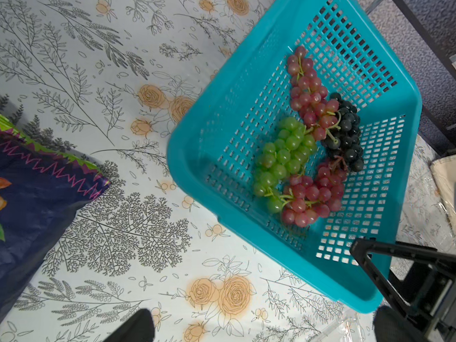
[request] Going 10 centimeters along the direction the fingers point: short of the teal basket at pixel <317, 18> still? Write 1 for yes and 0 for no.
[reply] 1
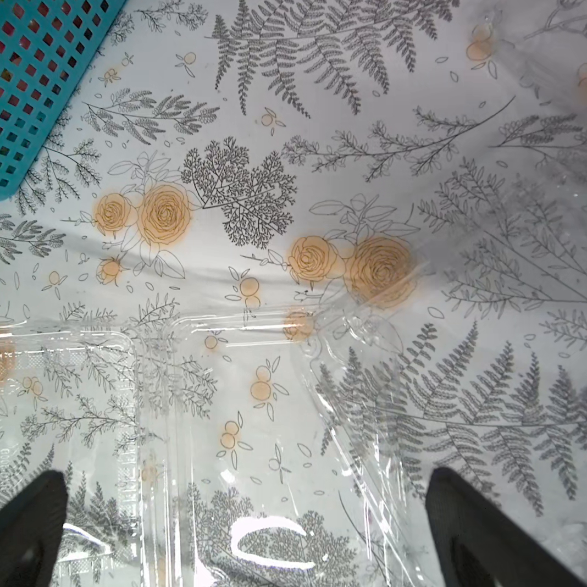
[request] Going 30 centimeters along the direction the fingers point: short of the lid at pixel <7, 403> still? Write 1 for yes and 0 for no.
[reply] 0
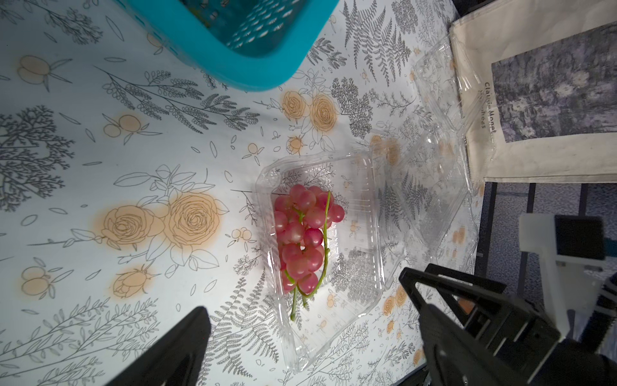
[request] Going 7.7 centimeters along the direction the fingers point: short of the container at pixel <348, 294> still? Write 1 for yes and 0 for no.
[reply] 1
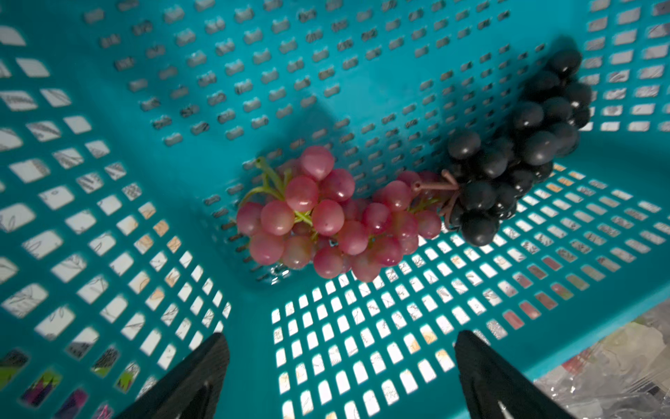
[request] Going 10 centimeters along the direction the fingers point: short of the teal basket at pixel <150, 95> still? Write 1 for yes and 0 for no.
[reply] 0
